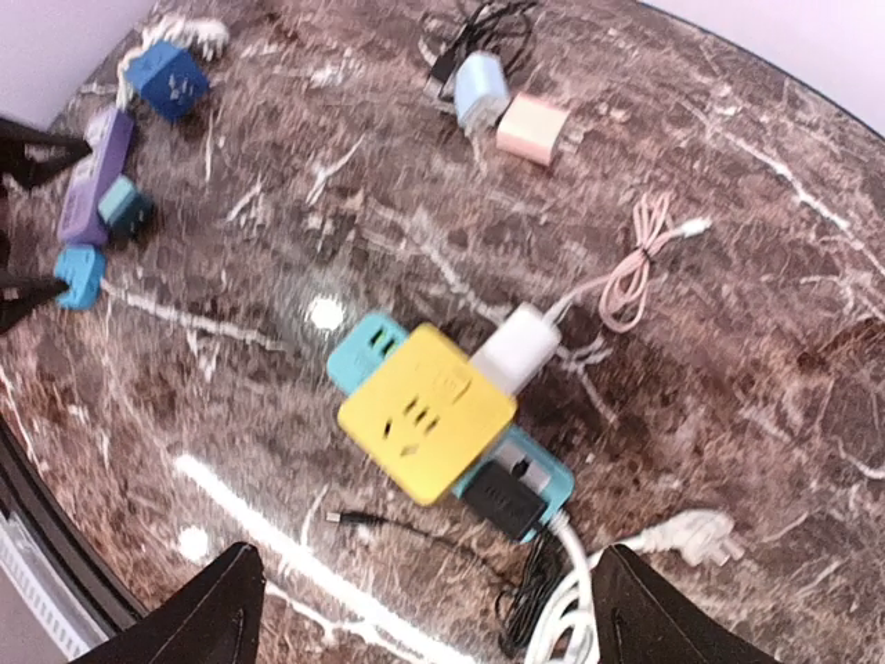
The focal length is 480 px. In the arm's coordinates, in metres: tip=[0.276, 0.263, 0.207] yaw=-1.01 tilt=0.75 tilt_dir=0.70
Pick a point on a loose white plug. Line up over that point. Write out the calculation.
Loose white plug: pixel (687, 533)
Going straight down, the gripper lands at: (471, 510)
Error right in the image: about 0.130 m
Error up in the image: about -0.022 m
Image right, in the arm's axes = (cos(yaw), sin(yaw)) = (cos(-1.01), sin(-1.01)) = (0.532, -0.847)
Image up, in the arm's axes = (-sin(yaw), cos(yaw)) = (0.847, 0.532)
Move = error right * image right + error up * image up = 0.130 * (0.532, -0.847) + (-0.022) * (0.847, 0.532) = (0.051, -0.122) m
Target = tip + move = (0.276, 0.263) + (0.051, -0.122) = (0.327, 0.141) m
Length of the move = sqrt(0.051^2 + (-0.122)^2) = 0.132 m
Lined up to begin with (within 0.02 m)? 0.132 >= 0.02, so no
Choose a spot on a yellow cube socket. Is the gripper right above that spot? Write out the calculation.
Yellow cube socket: pixel (425, 412)
Going straight down, the gripper lands at: (471, 510)
Error right in the image: about -0.016 m
Error up in the image: about 0.049 m
Image right, in the arm's axes = (cos(yaw), sin(yaw)) = (cos(-1.01), sin(-1.01)) = (0.532, -0.847)
Image up, in the arm's axes = (-sin(yaw), cos(yaw)) = (0.847, 0.532)
Move = error right * image right + error up * image up = -0.016 * (0.532, -0.847) + 0.049 * (0.847, 0.532) = (0.033, 0.040) m
Target = tip + move = (0.276, 0.263) + (0.033, 0.040) = (0.309, 0.303) m
Length of the move = sqrt(0.033^2 + 0.040^2) = 0.052 m
Lined up (within 0.02 m)? 0.052 >= 0.02, so no
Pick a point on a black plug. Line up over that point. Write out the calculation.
Black plug: pixel (502, 498)
Going straight down, the gripper lands at: (471, 510)
Error right in the image: about 0.018 m
Error up in the image: about 0.009 m
Image right, in the arm's axes = (cos(yaw), sin(yaw)) = (cos(-1.01), sin(-1.01)) = (0.532, -0.847)
Image up, in the arm's axes = (-sin(yaw), cos(yaw)) = (0.847, 0.532)
Move = error right * image right + error up * image up = 0.018 * (0.532, -0.847) + 0.009 * (0.847, 0.532) = (0.017, -0.010) m
Target = tip + move = (0.276, 0.263) + (0.017, -0.010) = (0.293, 0.253) m
Length of the move = sqrt(0.017^2 + (-0.010)^2) = 0.01972 m
Lined up to begin with (within 0.02 m)? 0.01972 < 0.02, so yes
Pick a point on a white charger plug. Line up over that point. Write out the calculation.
White charger plug: pixel (515, 346)
Going straight down, the gripper lands at: (471, 510)
Error right in the image: about 0.026 m
Error up in the image: about 0.082 m
Image right, in the arm's axes = (cos(yaw), sin(yaw)) = (cos(-1.01), sin(-1.01)) = (0.532, -0.847)
Image up, in the arm's axes = (-sin(yaw), cos(yaw)) = (0.847, 0.532)
Move = error right * image right + error up * image up = 0.026 * (0.532, -0.847) + 0.082 * (0.847, 0.532) = (0.083, 0.022) m
Target = tip + move = (0.276, 0.263) + (0.083, 0.022) = (0.359, 0.285) m
Length of the move = sqrt(0.083^2 + 0.022^2) = 0.086 m
Lined up to begin with (within 0.02 m)? 0.086 >= 0.02, so no
